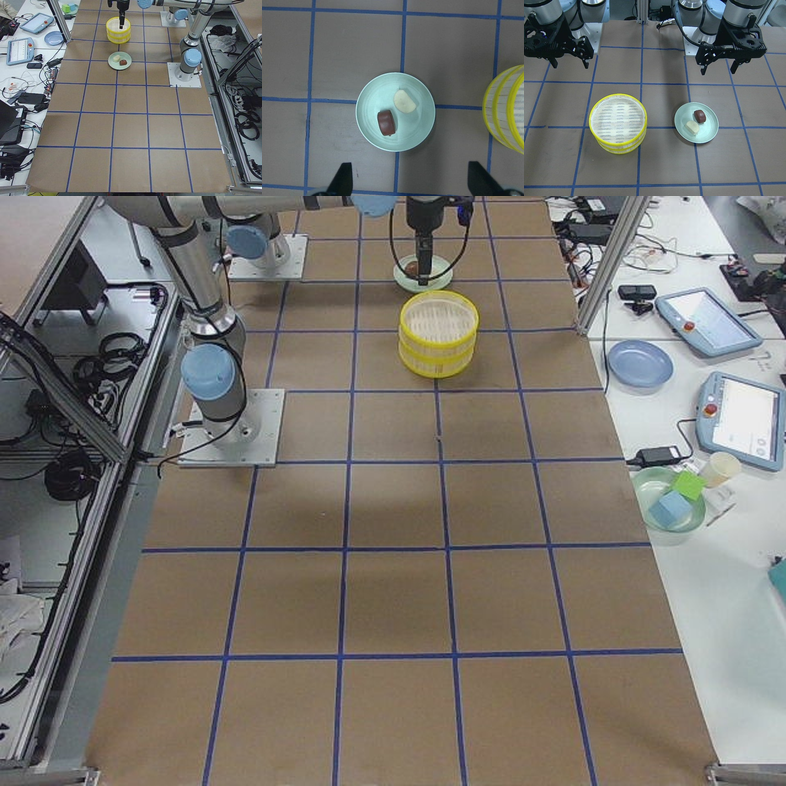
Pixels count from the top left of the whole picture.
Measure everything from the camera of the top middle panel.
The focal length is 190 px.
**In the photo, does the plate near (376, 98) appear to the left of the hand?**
Yes

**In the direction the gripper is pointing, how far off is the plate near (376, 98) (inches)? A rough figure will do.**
14 inches

